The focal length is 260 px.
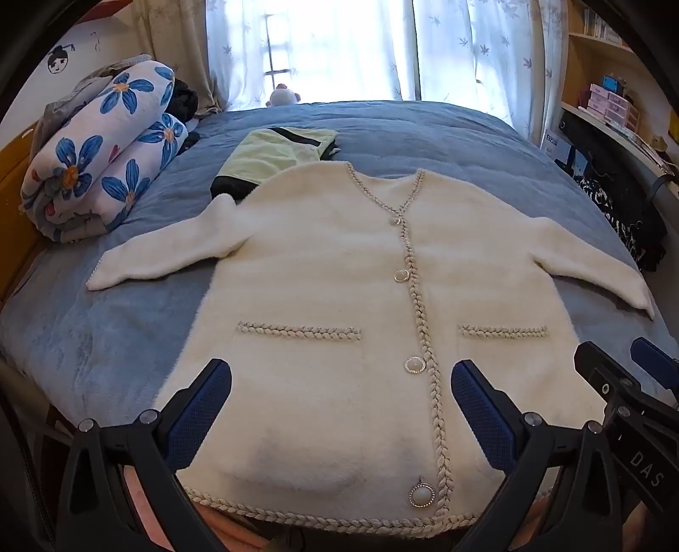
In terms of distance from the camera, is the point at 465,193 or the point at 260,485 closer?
the point at 260,485

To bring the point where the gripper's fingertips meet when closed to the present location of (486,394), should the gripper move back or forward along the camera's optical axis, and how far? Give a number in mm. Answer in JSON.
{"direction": "back", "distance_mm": 51}

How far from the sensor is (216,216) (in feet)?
1.425

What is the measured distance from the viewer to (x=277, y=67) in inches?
40.12

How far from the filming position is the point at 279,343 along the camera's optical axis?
0.924 ft

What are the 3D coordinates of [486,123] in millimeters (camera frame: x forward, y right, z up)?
(840, 655, 723)

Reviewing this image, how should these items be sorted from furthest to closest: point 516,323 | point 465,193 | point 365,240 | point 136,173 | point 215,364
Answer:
point 136,173
point 465,193
point 365,240
point 516,323
point 215,364

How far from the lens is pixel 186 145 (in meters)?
0.825

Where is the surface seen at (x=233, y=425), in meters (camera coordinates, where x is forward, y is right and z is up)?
(0.210, -0.100, -0.131)

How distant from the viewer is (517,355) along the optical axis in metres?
0.250

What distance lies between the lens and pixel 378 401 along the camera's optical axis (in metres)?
0.227

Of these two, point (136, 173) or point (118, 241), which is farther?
point (136, 173)

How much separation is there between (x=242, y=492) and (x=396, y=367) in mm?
196

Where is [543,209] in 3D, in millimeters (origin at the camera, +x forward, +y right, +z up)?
(476, 510, 195)

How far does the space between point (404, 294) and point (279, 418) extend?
0.207 meters

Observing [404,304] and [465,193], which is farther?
[465,193]

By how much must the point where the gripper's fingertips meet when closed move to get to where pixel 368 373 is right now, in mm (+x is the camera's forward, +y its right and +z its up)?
(121, 31, -50)

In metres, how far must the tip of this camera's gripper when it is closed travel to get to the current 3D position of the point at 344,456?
0.123

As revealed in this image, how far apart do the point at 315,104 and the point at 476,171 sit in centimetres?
91.7

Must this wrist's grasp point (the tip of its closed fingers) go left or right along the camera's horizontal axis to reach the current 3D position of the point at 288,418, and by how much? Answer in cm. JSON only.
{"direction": "left", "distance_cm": 4.5}

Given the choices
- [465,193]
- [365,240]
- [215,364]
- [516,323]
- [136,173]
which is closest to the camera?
[215,364]

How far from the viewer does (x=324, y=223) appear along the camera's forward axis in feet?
1.406

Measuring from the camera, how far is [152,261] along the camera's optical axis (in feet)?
1.308

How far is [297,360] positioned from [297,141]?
1.972ft

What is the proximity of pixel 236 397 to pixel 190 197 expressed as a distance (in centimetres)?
55.5

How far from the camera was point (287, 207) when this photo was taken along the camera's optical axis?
0.468 metres

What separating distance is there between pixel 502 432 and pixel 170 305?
1.349 ft
